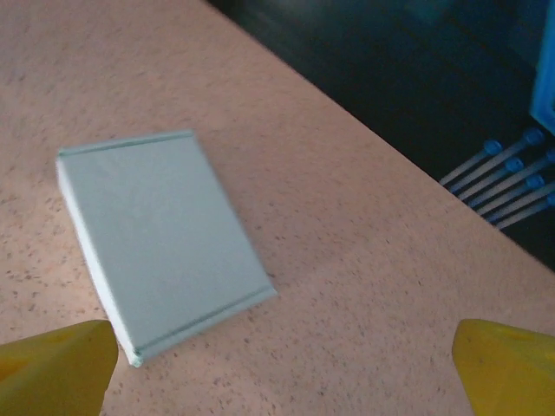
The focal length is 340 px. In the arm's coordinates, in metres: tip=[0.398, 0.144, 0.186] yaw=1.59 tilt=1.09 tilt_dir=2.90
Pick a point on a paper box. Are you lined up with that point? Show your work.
Paper box: at (160, 238)
Where the gripper would land, going straight down: (168, 391)
Offset right in the picture ≈ -0.028 m
Offset up in the picture ≈ 0.089 m
Picture right, in the arm's axes = (cos(yaw), sin(yaw)) = (cos(1.59), sin(1.59)) = (-0.019, 1.000)
Picture up, in the arm's axes = (-sin(yaw), cos(yaw)) = (-1.000, -0.019)
Move = offset right × picture right + offset up × picture up = -0.028 × (-0.019, 1.000) + 0.089 × (-1.000, -0.019) = (-0.088, -0.030) m
New position = tip + move = (0.398, 0.144) + (-0.088, -0.030) = (0.310, 0.114) m
Distance to move = √((-0.088)² + (-0.030)²) = 0.093 m
Lined up (within 0.02 m)? 0.093 ≥ 0.02, so no
